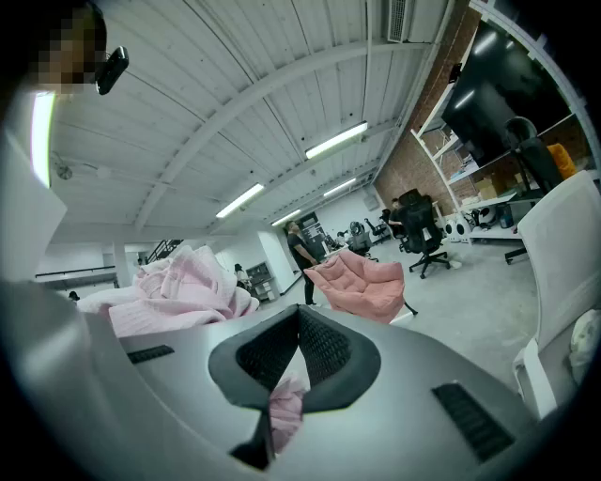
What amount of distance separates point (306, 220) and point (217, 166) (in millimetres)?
3858

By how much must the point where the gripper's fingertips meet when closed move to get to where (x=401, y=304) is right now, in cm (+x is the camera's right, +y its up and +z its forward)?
(87.8, -52.5, 91.6)

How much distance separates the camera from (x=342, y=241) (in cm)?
427.1

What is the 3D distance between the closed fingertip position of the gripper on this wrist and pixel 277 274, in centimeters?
478.3

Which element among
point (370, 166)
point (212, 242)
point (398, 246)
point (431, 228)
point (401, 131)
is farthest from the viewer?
point (212, 242)

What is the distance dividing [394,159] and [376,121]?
57.25 inches

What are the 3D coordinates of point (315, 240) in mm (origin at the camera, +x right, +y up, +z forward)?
(522, -59, 5397)

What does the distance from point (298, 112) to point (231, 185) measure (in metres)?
1.899

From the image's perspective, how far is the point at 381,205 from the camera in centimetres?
519.4

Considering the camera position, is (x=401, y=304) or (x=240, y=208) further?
(x=240, y=208)

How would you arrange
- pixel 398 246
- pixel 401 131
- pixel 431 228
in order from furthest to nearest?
pixel 398 246 → pixel 401 131 → pixel 431 228

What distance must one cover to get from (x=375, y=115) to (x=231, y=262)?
5.979 meters

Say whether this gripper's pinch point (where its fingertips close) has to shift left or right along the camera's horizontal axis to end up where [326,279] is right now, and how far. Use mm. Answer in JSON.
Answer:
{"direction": "right", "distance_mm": 259}

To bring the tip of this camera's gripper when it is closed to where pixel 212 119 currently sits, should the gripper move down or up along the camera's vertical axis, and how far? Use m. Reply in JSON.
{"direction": "up", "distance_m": 1.430}

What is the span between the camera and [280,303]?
144.92 inches

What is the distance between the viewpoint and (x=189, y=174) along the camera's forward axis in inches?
73.00

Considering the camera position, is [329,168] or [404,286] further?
[329,168]

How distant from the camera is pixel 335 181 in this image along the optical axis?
4.708 metres

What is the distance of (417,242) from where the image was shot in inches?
62.67

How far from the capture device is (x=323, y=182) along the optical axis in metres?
4.635

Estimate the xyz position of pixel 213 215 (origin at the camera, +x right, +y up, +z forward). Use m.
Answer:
(-2.377, 0.621, 3.474)

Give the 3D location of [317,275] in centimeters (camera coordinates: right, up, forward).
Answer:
(16.0, -36.1, 134.7)

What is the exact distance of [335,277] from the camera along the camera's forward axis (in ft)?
4.703

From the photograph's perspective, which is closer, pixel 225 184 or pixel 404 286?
pixel 404 286

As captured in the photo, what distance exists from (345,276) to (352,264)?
0.165 metres

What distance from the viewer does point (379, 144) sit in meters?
3.387

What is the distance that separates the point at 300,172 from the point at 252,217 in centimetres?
250.2
